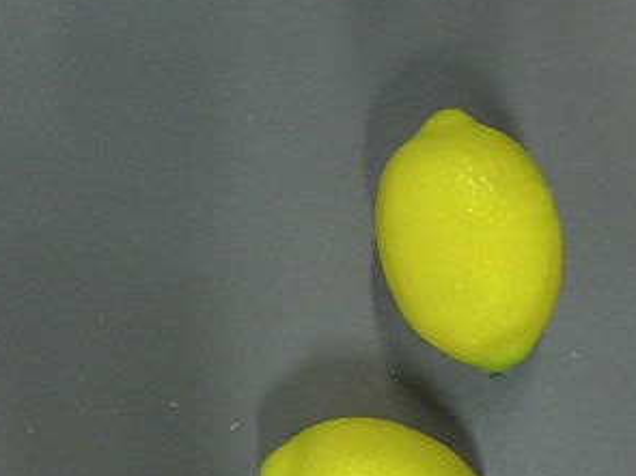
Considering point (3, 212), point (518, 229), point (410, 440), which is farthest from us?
point (3, 212)

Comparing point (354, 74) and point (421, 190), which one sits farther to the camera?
point (354, 74)

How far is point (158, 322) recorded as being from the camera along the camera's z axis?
0.388 m

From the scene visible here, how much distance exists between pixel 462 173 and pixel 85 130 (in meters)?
0.151

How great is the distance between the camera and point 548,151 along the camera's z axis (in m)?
0.390

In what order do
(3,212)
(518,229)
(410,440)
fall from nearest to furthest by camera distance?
(518,229)
(410,440)
(3,212)

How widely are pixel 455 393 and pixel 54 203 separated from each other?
17.1 centimetres

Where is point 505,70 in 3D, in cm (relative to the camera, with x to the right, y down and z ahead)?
(7.4, -6.6, 38.9)

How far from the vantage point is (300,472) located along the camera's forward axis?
0.343m

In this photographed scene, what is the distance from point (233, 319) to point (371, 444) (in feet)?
0.254

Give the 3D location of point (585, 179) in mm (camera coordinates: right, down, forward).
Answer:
(105, -23, 390)

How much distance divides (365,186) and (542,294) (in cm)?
8.6

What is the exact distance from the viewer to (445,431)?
1.281 ft

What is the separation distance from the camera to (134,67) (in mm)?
387

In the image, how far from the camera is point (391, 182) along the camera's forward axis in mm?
345

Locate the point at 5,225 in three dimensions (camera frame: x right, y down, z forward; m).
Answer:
(-0.121, -0.005, 0.387)

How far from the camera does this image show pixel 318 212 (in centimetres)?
38.9

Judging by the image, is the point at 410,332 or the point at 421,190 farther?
the point at 410,332

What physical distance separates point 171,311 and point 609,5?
0.210 meters

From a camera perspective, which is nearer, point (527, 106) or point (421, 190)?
point (421, 190)

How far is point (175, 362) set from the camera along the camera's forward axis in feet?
1.275

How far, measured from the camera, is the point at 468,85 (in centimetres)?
38.9

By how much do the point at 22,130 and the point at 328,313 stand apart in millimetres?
139
